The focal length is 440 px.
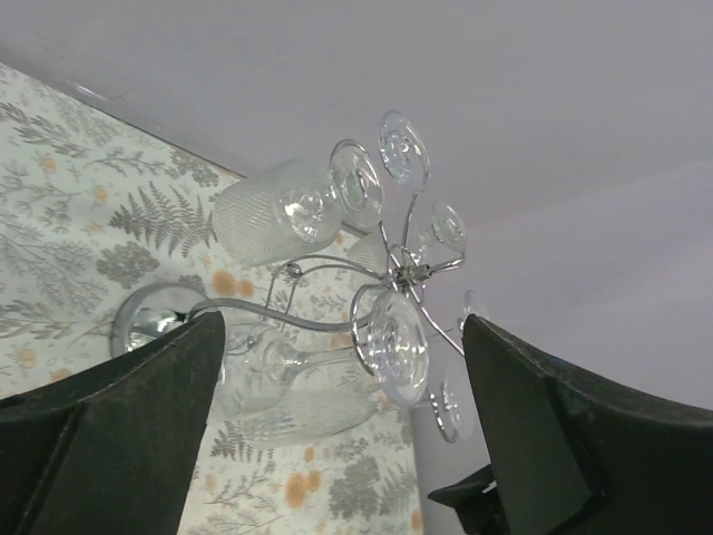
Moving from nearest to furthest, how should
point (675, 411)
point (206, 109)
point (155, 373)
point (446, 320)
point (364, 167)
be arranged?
point (675, 411), point (155, 373), point (364, 167), point (206, 109), point (446, 320)

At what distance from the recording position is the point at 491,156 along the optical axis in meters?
0.748

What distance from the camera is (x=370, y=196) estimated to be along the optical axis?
29.4cm

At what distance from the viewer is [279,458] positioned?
615 mm

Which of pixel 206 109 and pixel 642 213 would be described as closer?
pixel 206 109

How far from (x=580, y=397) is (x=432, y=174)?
74.9cm

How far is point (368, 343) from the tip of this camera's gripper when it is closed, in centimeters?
10.4

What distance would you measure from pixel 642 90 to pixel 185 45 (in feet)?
2.002

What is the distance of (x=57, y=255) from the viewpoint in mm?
442

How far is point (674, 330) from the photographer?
72.7 centimetres

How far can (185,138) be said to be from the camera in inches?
24.18

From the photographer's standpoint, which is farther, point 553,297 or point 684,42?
point 553,297

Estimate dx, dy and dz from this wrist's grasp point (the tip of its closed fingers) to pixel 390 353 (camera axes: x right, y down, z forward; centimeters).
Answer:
(2.6, 2.9, 10.3)

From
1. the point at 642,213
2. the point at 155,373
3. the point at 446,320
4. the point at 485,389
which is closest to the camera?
the point at 155,373

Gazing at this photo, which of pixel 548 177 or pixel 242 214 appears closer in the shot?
pixel 242 214

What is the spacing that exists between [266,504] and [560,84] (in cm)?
69.2

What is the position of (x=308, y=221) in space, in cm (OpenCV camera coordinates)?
(-2.7, -3.4, 29.5)

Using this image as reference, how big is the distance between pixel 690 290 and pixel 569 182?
277mm

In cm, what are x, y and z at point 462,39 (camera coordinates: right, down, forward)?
(13.3, -26.9, 50.2)

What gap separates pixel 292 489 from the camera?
0.621 m

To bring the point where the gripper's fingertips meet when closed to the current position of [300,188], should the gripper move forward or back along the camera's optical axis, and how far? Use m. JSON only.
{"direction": "forward", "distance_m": 0.145}

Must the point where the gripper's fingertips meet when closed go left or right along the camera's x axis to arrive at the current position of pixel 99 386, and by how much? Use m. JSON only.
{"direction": "left", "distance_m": 0.046}

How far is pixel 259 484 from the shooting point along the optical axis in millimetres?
577

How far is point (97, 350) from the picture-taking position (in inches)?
17.76

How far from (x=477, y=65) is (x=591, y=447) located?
22.36 inches

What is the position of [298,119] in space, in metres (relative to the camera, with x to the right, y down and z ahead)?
(-0.070, -0.212, 0.611)

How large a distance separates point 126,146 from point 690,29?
27.42 inches
